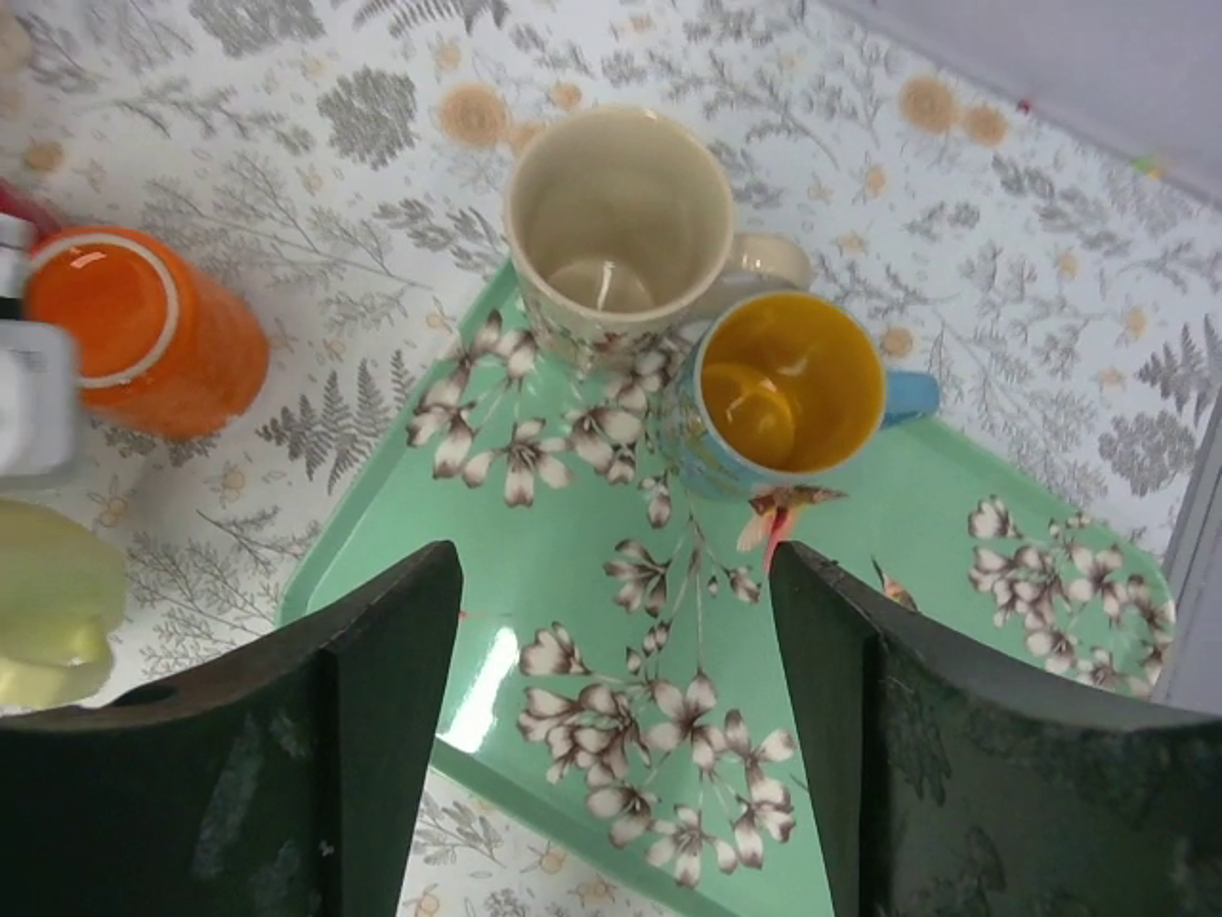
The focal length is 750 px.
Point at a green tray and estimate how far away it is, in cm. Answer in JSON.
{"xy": [617, 715], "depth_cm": 40.9}
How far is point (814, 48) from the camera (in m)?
0.478
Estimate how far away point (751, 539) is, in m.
0.428
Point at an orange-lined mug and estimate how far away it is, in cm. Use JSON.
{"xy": [172, 344], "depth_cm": 32.7}
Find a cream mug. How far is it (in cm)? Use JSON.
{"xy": [625, 247], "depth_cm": 40.3}
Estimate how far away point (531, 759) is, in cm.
40.1
